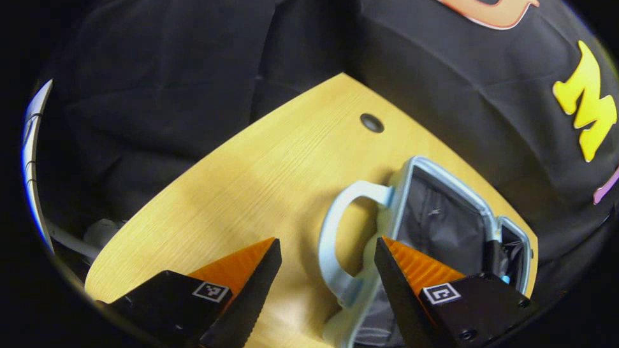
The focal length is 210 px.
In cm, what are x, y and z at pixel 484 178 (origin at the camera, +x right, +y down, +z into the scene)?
(49.0, 2.9, 41.2)

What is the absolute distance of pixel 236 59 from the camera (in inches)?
13.18

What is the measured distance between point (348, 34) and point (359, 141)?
0.285 metres

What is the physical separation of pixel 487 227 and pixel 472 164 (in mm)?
269

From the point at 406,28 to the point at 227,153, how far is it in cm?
41.2

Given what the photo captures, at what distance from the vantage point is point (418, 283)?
76mm

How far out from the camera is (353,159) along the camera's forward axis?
28.3 cm

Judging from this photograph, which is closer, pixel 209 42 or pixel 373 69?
pixel 209 42

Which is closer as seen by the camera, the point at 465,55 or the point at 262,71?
the point at 465,55

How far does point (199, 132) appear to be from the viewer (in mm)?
464

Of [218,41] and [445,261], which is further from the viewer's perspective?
[218,41]

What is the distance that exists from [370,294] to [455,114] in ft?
1.447

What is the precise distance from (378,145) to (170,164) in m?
0.562

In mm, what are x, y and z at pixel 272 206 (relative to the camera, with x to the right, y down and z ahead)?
(-39, 39, 207)

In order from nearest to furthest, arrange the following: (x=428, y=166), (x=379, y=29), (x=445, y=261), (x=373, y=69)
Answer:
1. (x=445, y=261)
2. (x=428, y=166)
3. (x=379, y=29)
4. (x=373, y=69)

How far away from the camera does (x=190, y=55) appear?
0.271m

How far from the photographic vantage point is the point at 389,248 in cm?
11.8

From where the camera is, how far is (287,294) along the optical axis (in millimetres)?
160

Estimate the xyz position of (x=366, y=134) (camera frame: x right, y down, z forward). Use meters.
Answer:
(0.095, -0.074, 0.321)

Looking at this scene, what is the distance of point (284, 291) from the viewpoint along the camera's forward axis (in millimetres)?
161

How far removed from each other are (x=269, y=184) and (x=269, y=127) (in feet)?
0.304

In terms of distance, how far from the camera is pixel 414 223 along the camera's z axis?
207 mm

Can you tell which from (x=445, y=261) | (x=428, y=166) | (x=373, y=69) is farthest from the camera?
(x=373, y=69)
